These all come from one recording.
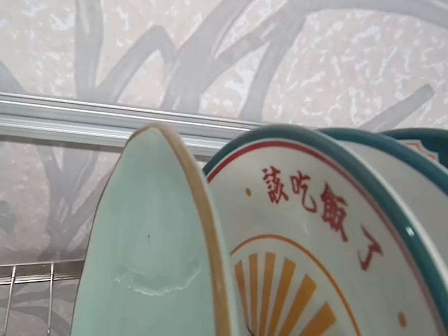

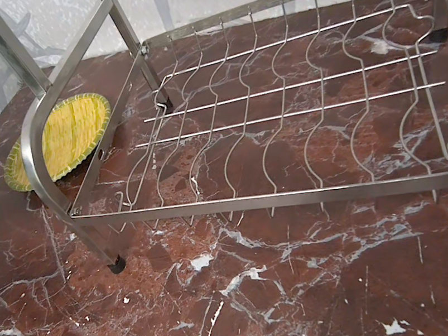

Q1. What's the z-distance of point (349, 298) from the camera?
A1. ~10.8 inches.

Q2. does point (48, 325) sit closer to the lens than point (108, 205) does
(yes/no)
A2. Yes.

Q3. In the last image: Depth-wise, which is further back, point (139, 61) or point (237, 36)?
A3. Point (237, 36).

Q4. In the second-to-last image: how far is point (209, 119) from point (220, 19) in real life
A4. ~3.2 inches.

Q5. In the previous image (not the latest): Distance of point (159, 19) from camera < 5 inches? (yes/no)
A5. No.

